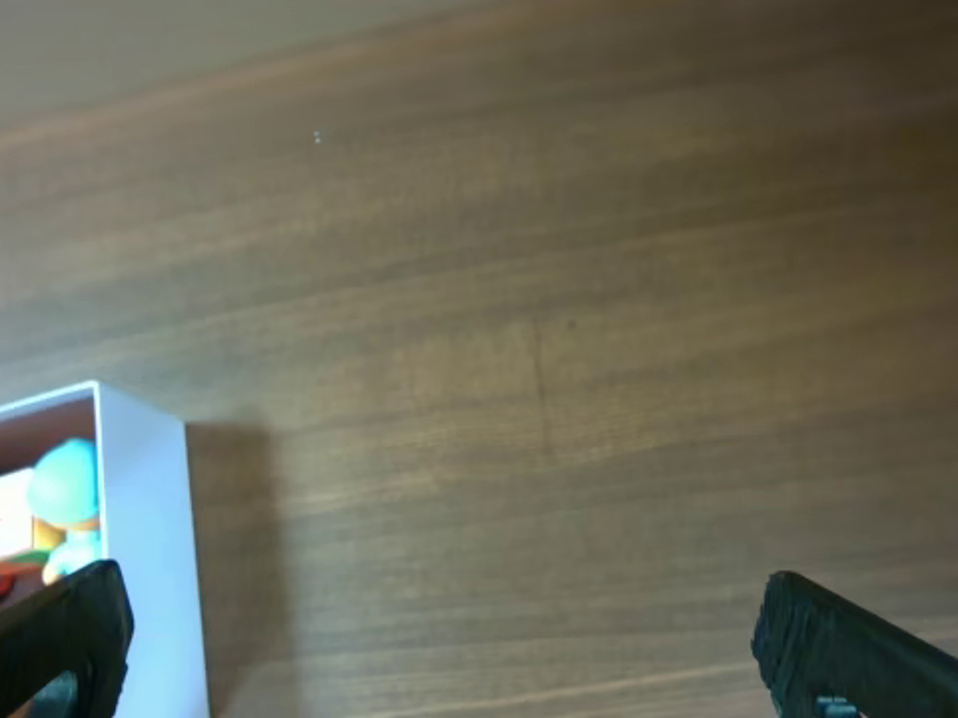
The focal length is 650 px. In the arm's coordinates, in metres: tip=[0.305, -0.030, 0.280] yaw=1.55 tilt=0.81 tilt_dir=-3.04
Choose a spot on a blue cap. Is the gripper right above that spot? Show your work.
Blue cap: at (58, 491)
Going straight down, the gripper lands at: (523, 606)
Offset right in the image: about -0.245 m
Offset up in the image: about 0.055 m
Image right, in the arm's axes = (cos(yaw), sin(yaw)) = (cos(1.55), sin(1.55)) = (0.021, 1.000)
Image up, in the arm's axes = (-sin(yaw), cos(yaw)) = (-1.000, 0.021)
Move = offset right * image right + offset up * image up = -0.245 * (0.021, 1.000) + 0.055 * (-1.000, 0.021) = (-0.060, -0.244) m
Goal = tip + move = (0.305, -0.030) + (-0.060, -0.244) = (0.245, -0.274) m
Length of the move = sqrt((-0.060)^2 + (-0.244)^2) = 0.251 m
Lined up (within 0.02 m)? 0.251 >= 0.02, so no
